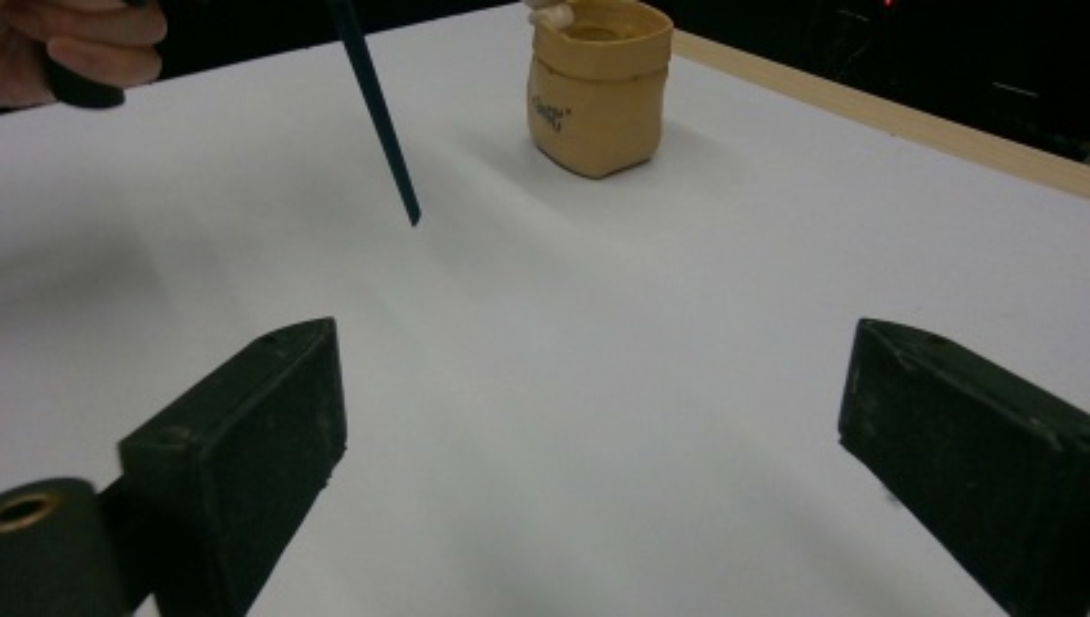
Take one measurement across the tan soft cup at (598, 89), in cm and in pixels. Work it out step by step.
Real size ≈ 7.6 cm
Endpoints: (528, 89), (664, 89)
Size in pixels = 664 - 528 = 136 px
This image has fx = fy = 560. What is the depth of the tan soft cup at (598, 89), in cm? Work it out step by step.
Depth = focal length · real size / size in pixels = 560 · 7.6 / 136 = 31.3 cm
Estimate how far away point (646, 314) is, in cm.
24.1
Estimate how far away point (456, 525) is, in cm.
17.4
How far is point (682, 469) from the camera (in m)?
0.187
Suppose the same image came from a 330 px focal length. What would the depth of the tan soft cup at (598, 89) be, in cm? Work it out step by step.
Depth = focal length · real size / size in pixels = 330 · 7.6 / 136 = 18.4 cm
